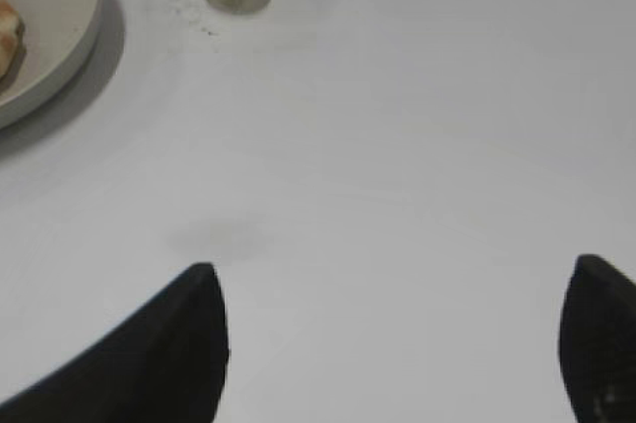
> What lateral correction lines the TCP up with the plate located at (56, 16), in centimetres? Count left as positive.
21.3
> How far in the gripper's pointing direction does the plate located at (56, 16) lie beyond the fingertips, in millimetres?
334
